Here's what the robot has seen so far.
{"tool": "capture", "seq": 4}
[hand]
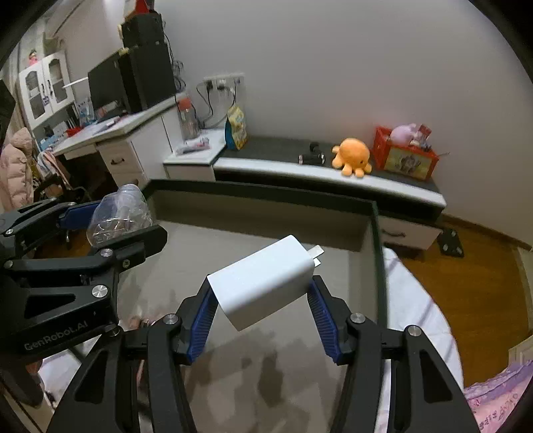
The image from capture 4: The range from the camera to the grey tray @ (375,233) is 17.4 cm.
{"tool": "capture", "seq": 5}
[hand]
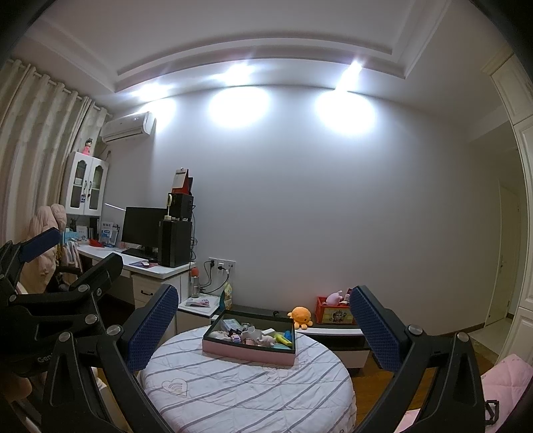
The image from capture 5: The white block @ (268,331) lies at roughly 64.9 cm from the camera.
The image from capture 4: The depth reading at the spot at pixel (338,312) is 7.6 cm.
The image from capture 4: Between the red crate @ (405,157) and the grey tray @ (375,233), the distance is 90.4 cm.
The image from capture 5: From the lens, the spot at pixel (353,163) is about 164.1 cm away.
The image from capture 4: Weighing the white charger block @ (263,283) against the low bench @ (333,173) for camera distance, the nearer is the white charger block.
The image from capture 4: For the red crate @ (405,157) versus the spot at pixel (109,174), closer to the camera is the red crate @ (405,157).
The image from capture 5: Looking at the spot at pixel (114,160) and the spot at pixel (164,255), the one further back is the spot at pixel (114,160).
